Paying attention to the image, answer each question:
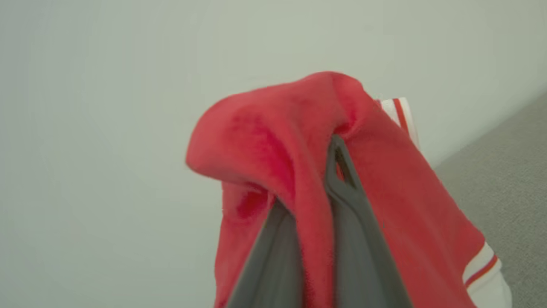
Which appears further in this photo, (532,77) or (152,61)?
(532,77)

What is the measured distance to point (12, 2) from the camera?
33.0 cm

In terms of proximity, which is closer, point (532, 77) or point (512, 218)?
point (512, 218)

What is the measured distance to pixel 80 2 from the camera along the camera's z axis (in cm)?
34.4

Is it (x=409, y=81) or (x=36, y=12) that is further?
(x=409, y=81)

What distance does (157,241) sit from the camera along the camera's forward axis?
1.561ft

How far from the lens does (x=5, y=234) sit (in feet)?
1.390

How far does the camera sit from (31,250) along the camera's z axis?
43.9 cm

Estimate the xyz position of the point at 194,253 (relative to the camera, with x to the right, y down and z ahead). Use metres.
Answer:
(-0.122, 0.155, 0.496)

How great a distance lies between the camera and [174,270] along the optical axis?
500mm

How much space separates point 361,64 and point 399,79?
75mm

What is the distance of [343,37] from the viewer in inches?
16.57

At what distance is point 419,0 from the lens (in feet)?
1.391

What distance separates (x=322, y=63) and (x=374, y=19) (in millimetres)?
104

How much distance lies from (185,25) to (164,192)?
231mm

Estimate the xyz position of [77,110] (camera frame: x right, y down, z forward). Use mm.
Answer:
(-240, -54, 386)

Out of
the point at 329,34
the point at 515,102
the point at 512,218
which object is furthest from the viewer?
the point at 515,102

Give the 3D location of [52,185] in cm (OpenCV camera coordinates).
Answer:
(-28.5, 4.0, 41.4)

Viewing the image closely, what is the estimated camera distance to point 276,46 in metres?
0.406

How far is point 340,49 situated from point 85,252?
470 mm

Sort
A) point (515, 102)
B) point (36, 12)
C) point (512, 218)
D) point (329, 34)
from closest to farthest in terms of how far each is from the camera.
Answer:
point (512, 218), point (36, 12), point (329, 34), point (515, 102)

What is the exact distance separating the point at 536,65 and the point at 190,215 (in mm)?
687
